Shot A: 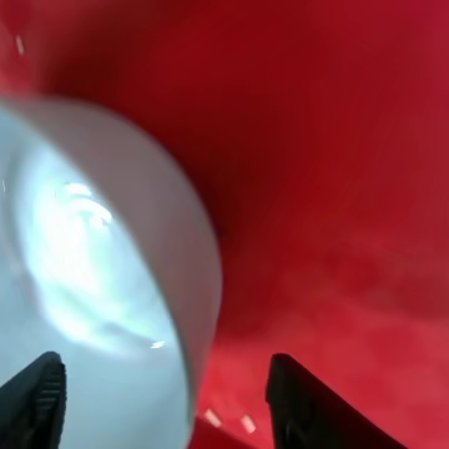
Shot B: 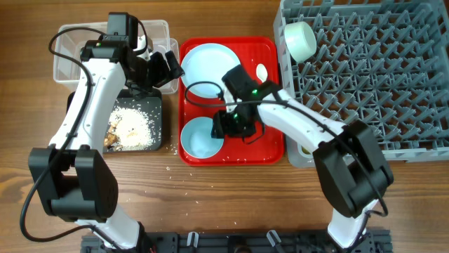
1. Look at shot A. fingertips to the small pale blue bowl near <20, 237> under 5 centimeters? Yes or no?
no
